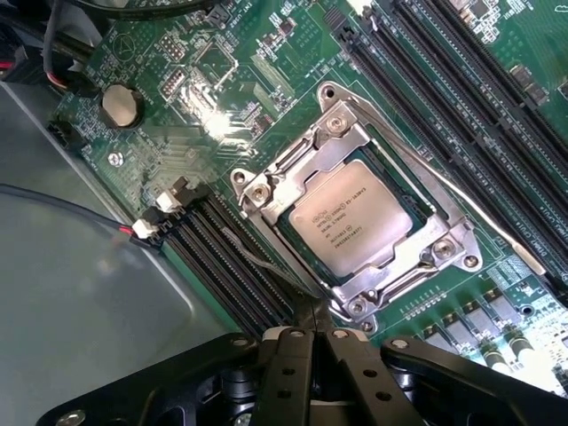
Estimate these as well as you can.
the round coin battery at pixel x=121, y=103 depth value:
172 mm.
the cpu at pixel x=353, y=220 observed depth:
153 mm.
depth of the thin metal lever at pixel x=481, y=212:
141 mm.
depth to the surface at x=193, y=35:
160 mm.
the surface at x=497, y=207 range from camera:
140 mm.
